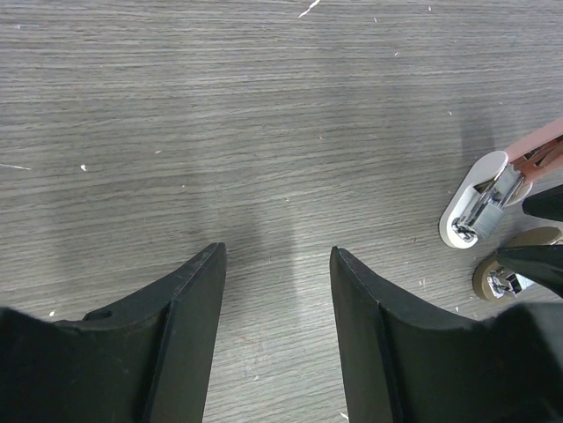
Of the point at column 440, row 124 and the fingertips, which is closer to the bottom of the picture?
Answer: The fingertips
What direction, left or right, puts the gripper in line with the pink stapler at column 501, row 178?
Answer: Right
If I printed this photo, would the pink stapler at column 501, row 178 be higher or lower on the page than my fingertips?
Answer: Higher
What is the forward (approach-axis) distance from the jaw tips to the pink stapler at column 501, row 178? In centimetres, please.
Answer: Approx. 7.3 centimetres
